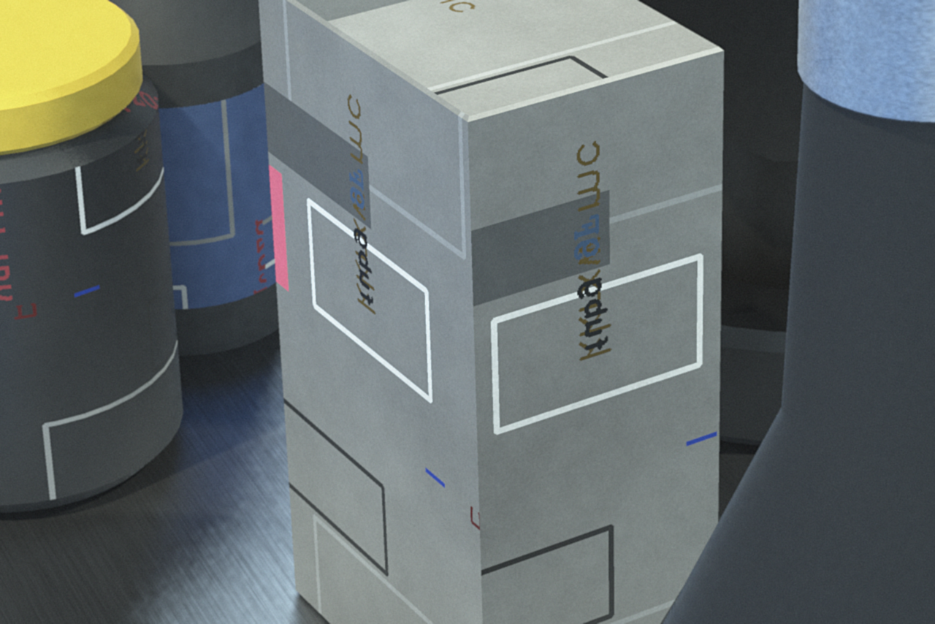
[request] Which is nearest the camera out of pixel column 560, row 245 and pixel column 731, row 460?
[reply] pixel column 560, row 245
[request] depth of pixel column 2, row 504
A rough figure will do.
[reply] about 82 cm
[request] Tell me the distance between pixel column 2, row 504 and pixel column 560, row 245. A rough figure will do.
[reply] about 21 cm
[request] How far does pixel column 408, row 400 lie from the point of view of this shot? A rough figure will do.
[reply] about 70 cm
